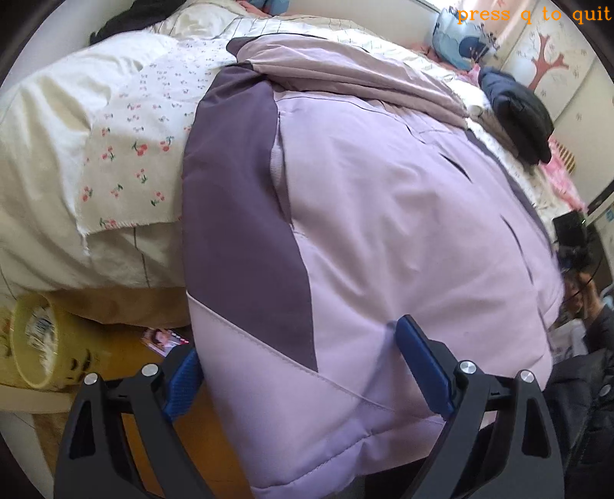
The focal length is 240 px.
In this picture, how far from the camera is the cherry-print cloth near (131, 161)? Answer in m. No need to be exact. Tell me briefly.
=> Approximately 0.16 m.
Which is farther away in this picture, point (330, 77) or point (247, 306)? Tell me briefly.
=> I think point (330, 77).
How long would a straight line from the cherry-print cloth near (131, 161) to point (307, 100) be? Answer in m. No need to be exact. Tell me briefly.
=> It comes to 0.21 m.
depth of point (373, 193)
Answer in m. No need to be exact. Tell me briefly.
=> Its depth is about 0.13 m.
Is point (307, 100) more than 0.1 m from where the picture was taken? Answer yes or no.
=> Yes.
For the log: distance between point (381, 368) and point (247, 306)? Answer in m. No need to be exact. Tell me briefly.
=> That's roughly 0.07 m.
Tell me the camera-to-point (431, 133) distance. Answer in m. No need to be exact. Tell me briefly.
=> Approximately 0.28 m.
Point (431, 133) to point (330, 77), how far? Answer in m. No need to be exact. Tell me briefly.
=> About 0.17 m, straight-line.
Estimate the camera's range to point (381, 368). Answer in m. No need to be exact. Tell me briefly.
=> The depth is 0.10 m.
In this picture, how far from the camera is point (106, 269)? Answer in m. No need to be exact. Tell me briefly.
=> The camera is 0.18 m from point (106, 269).
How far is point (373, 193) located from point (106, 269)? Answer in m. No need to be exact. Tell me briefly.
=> It's about 0.25 m.
